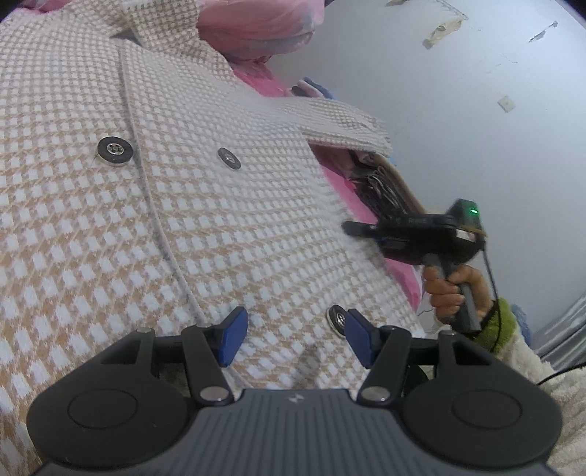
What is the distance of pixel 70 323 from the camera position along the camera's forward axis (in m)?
0.078

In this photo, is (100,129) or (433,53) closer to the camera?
(100,129)

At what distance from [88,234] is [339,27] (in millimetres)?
2043

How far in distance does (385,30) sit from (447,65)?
469 millimetres

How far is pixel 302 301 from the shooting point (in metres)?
0.191

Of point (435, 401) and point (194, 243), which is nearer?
point (435, 401)

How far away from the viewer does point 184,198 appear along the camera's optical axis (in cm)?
16.4

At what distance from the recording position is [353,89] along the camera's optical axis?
1468mm

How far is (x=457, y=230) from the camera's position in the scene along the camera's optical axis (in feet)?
0.939

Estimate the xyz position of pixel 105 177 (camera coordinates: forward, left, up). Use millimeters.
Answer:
(129, 113, 44)

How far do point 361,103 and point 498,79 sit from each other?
2.998 ft

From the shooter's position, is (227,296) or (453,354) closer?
(453,354)

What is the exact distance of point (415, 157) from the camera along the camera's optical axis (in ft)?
4.593

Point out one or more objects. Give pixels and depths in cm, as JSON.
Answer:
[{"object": "beige-and-white houndstooth jacket", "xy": [182, 201], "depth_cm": 16.2}, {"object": "white wall", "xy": [457, 109], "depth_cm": 121.3}]

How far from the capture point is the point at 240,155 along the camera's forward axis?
25.2 centimetres

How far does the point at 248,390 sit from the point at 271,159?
10.53 inches

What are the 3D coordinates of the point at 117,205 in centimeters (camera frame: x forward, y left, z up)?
(12.9, 10.1, 2.6)

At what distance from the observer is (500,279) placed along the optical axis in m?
1.271
